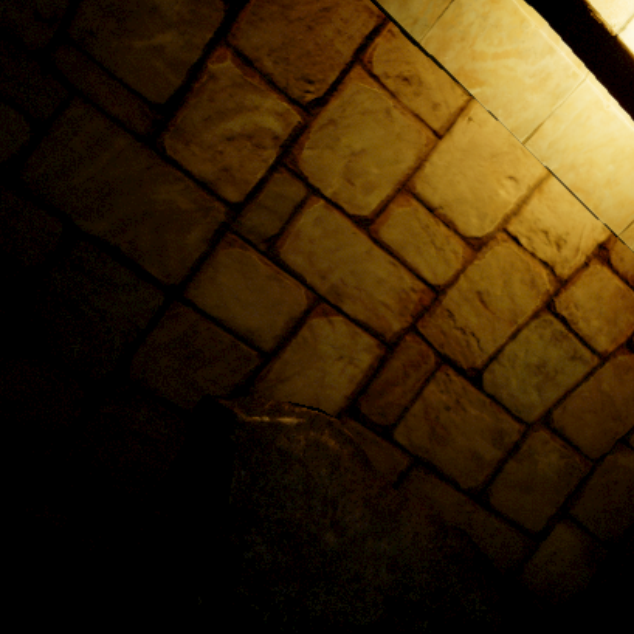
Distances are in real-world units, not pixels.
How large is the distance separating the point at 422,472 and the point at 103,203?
217 cm

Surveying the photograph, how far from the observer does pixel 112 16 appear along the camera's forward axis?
216 cm

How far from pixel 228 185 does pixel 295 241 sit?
410 mm

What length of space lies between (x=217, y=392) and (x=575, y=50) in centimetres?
238

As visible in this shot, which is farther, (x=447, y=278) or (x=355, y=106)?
(x=447, y=278)

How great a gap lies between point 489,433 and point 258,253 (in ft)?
5.42

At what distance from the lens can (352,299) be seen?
101 inches

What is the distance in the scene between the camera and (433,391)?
8.96 feet

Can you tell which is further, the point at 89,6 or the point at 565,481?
the point at 565,481

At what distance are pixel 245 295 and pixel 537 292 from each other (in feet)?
5.01

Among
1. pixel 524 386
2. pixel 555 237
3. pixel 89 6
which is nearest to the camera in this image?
pixel 89 6

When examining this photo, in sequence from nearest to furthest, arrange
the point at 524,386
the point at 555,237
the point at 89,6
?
the point at 89,6 < the point at 555,237 < the point at 524,386

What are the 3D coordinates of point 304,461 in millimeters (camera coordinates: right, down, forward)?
(-54, 740, 2634)

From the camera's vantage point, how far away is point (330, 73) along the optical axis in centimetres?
220

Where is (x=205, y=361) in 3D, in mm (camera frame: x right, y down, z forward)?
(-548, 220, 2579)

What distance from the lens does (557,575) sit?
122 inches

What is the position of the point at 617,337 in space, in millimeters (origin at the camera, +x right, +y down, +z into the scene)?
(1686, 116, 2624)

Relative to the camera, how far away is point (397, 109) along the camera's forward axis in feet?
7.34

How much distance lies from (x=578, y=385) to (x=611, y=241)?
0.86 m

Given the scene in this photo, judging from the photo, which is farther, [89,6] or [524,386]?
[524,386]

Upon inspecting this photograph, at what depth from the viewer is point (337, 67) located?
2188 millimetres

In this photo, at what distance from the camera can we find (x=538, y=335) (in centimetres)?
264

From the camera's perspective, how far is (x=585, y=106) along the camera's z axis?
216 cm
